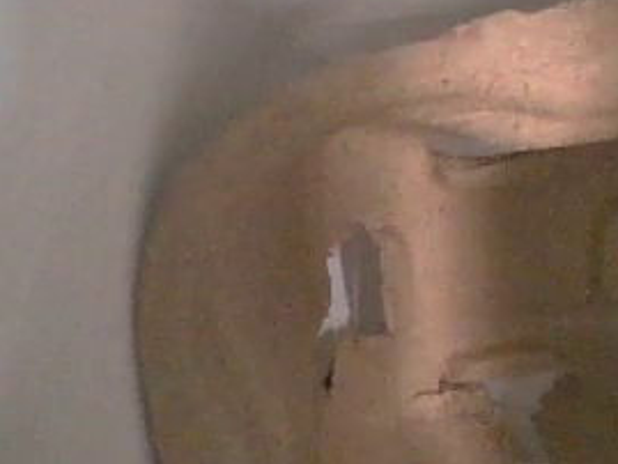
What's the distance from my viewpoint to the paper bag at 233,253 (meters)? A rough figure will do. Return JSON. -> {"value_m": 0.15}
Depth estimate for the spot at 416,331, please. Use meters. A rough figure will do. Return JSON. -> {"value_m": 0.20}
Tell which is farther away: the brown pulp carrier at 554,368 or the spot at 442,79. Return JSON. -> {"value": "brown pulp carrier at 554,368"}
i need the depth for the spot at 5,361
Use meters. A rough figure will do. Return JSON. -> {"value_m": 0.13}
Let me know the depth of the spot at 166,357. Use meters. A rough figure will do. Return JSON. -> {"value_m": 0.15}
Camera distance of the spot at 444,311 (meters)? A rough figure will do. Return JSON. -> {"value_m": 0.20}
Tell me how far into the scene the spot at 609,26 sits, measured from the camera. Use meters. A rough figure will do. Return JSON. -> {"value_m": 0.14}
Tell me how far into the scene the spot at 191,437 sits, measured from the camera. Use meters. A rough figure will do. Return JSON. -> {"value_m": 0.15}
